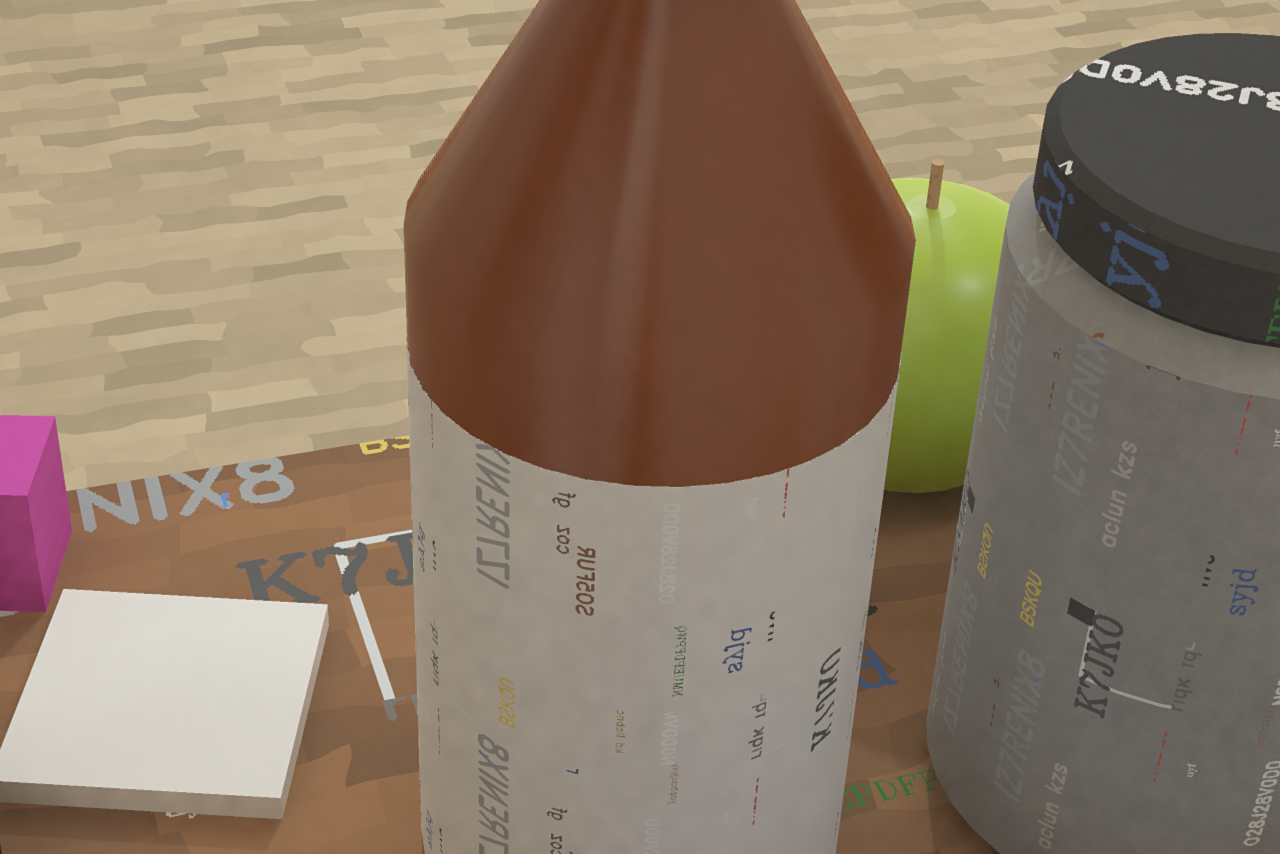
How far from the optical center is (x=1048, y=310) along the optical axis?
32.0cm

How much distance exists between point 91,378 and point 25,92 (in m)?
0.541

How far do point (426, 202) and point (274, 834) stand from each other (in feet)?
0.461

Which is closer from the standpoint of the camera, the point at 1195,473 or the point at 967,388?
the point at 1195,473

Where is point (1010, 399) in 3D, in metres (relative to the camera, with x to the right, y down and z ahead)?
(0.057, -0.004, 0.337)

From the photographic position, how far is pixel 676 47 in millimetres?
265

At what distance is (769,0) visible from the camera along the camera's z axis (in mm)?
271

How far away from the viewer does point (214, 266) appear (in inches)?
80.66

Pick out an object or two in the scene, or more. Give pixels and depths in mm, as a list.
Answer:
- tile (165, 704): 398 mm

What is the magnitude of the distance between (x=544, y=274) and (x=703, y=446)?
3.0cm

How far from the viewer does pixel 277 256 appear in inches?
81.37

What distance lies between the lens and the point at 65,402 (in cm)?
186.8

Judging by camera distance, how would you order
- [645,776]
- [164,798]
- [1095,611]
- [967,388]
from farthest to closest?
[967,388], [164,798], [1095,611], [645,776]

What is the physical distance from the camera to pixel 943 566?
1.463 ft

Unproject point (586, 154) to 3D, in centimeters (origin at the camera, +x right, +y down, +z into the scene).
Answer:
(-0.7, -3.3, 26.8)

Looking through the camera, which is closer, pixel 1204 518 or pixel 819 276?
pixel 819 276

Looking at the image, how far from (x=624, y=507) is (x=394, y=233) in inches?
72.86

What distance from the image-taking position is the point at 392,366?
1.929m
